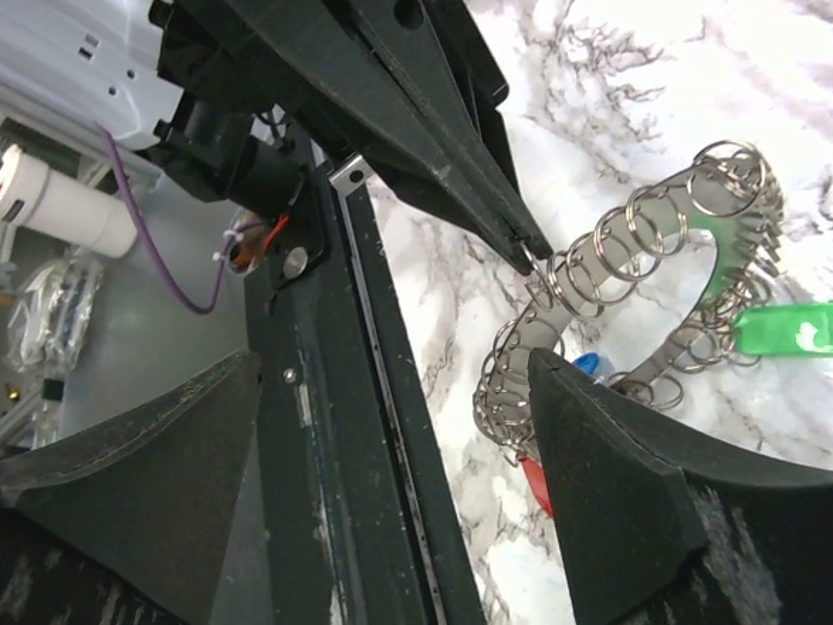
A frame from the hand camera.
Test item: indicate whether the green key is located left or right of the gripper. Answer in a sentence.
It's right for the green key.
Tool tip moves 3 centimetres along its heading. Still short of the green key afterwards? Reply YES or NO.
YES.
